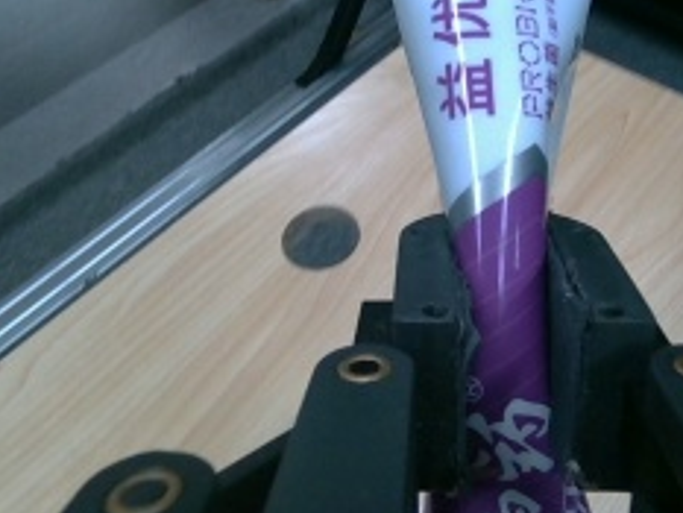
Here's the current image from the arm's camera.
How far is the grommet at <323, 235> to the tube at <499, 68>? Answer in inches. 12.9 inches
How far is the point at <218, 441> to the point at <1, 332>? Answer in inches. 38.9 inches
How far is the point at <338, 177> to the point at <643, 192>? Answer in inches. 7.9 inches
How far is the point at <602, 21> to the point at <45, 7>? Answer in inches. 54.9 inches
How much depth separates the tube at <499, 68> from the point at <643, 192>? Answer in inches. 11.7 inches
